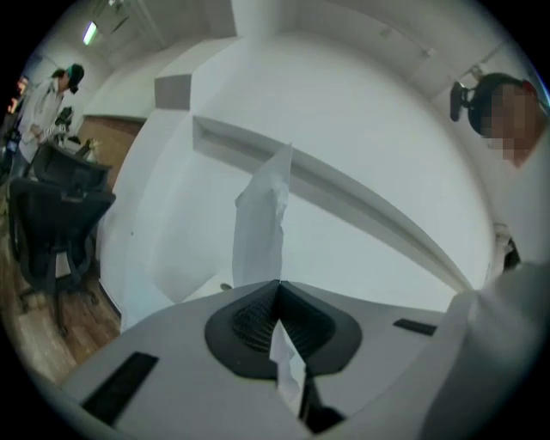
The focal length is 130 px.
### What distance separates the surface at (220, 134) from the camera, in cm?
65.3

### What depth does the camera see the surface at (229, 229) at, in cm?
66.4

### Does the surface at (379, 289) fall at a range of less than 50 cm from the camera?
nope

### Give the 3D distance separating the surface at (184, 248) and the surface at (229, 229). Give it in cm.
31.7

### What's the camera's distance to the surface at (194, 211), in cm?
66.6

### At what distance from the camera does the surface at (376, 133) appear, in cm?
53.1

